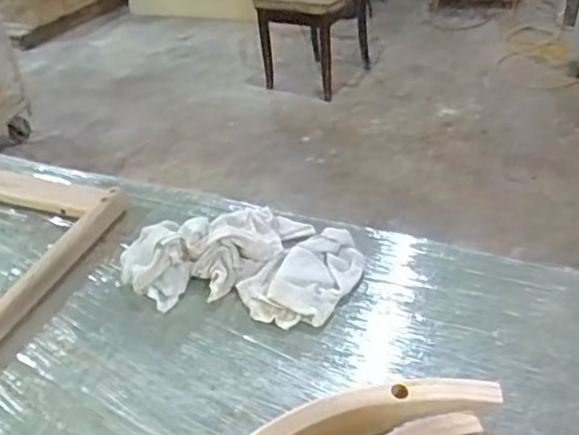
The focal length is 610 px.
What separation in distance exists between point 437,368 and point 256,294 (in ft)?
0.777

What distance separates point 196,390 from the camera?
2.186 feet

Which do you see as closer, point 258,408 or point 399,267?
point 258,408

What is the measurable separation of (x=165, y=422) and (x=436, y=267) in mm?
387

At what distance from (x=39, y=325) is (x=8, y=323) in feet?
0.125

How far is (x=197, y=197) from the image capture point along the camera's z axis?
96.3 cm

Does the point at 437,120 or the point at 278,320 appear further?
the point at 437,120

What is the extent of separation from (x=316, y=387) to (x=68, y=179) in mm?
630

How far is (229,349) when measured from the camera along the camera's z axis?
2.337 ft

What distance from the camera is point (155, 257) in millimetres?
786

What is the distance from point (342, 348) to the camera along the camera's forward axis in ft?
2.280

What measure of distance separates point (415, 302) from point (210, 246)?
0.276 m

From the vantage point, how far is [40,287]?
0.788m

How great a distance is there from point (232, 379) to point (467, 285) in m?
0.313

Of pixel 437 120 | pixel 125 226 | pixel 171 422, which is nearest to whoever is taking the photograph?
pixel 171 422

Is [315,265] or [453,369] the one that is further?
[315,265]

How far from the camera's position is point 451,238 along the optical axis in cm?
222.9

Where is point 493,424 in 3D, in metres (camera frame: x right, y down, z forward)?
(0.199, 0.201, 0.591)

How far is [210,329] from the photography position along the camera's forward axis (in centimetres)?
74.0

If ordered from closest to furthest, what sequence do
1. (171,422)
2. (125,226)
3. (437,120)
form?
1. (171,422)
2. (125,226)
3. (437,120)

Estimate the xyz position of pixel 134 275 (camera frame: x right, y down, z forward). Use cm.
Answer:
(-20.2, 7.5, 79.4)

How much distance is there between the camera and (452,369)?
0.659 metres

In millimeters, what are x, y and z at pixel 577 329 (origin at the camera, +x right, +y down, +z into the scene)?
(322, 125, 680)
